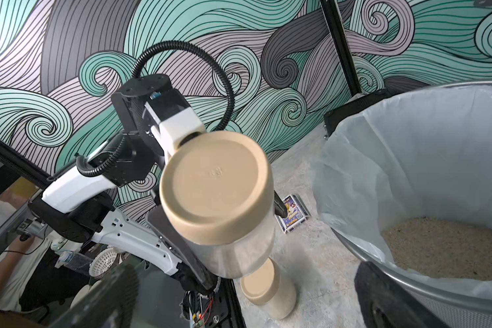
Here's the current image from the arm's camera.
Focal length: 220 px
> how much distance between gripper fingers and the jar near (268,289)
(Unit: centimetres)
38.1
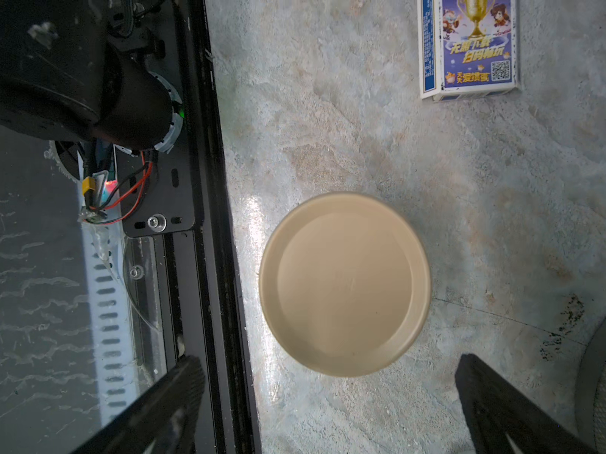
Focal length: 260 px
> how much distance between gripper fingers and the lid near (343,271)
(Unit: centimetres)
4.1
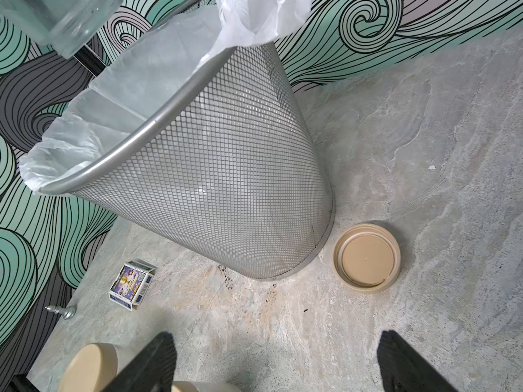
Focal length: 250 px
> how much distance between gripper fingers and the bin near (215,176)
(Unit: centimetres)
13.5
